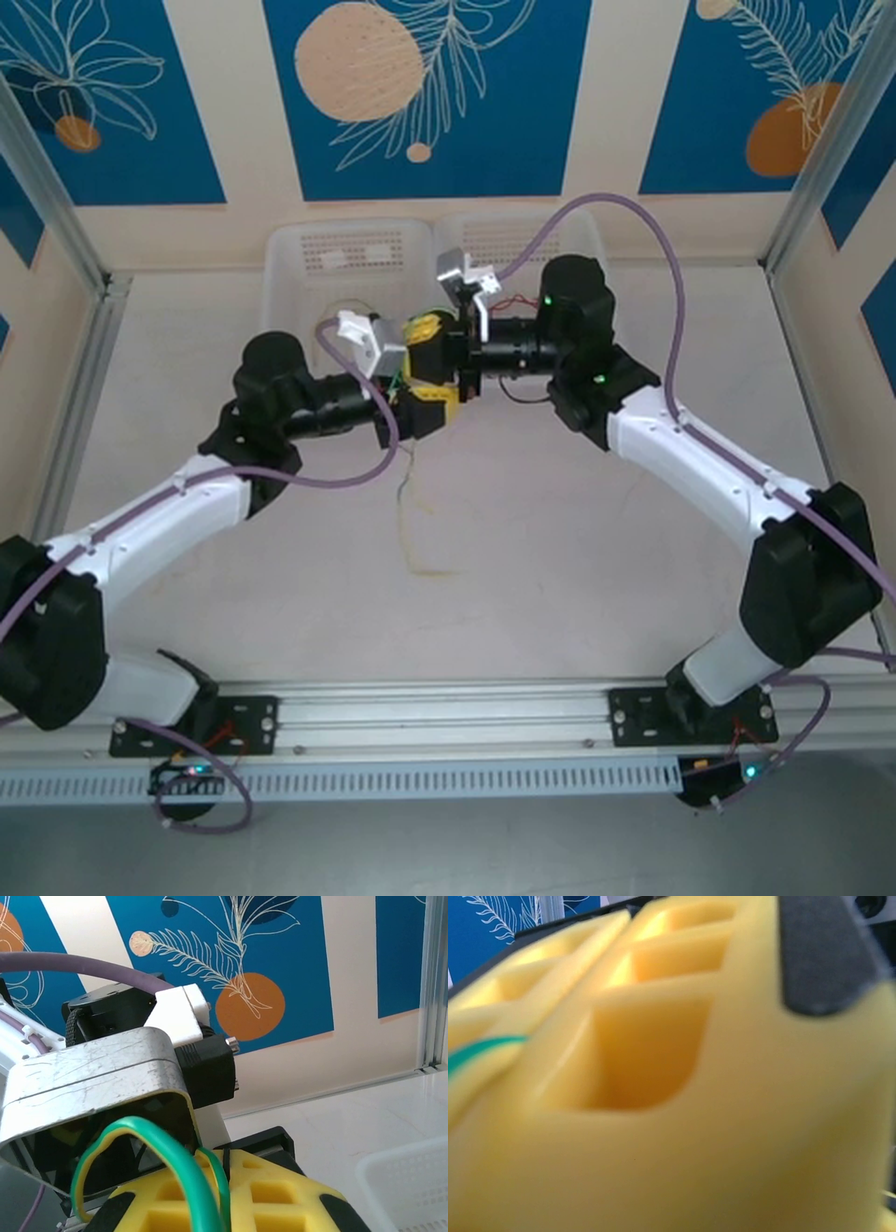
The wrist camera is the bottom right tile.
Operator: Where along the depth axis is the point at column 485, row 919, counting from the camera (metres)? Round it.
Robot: 0.52 m
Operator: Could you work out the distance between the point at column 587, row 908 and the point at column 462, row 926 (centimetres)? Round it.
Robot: 27 cm
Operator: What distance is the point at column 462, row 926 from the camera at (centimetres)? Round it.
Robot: 48 cm
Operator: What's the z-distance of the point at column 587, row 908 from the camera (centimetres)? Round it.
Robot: 65 cm
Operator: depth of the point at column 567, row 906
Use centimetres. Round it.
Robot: 66 cm
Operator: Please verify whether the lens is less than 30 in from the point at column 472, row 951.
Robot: yes
